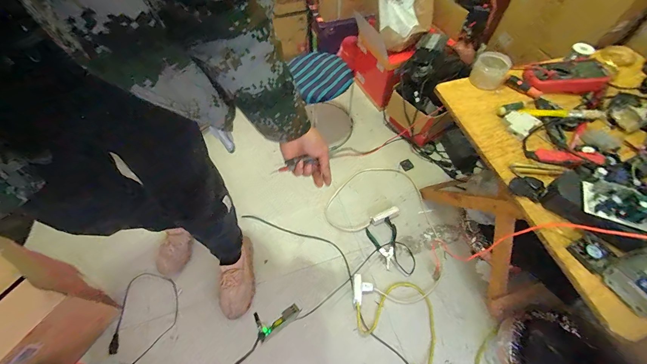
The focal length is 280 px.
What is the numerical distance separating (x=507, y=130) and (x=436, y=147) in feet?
2.077

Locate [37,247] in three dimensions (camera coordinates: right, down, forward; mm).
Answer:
(-987, 228, 977)

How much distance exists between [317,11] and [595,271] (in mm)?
1380

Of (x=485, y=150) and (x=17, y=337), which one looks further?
(x=17, y=337)

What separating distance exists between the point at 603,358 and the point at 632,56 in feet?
2.860

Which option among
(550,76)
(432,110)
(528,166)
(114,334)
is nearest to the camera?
(528,166)

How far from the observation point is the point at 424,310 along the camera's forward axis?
991 millimetres

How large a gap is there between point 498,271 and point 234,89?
1.056 m

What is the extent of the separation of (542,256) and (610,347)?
265mm

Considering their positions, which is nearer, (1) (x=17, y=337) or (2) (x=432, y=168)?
(1) (x=17, y=337)

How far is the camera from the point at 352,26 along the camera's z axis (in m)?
1.307

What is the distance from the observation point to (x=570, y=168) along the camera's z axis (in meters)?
0.611

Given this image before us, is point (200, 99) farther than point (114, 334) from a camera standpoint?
No

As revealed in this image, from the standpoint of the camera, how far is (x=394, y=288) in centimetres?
102.5

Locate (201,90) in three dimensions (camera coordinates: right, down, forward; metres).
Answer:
(-0.154, -0.116, 0.357)

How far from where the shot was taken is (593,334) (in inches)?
31.43

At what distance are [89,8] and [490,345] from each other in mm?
1174

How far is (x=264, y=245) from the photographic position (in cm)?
112.7

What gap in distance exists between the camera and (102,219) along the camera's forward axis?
645 mm

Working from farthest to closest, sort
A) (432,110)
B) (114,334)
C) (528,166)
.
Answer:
(432,110) > (114,334) > (528,166)

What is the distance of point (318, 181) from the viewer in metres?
0.582

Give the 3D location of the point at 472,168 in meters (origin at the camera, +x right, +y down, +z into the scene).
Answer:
(0.666, -0.058, 1.263)

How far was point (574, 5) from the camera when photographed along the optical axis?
3.308 ft
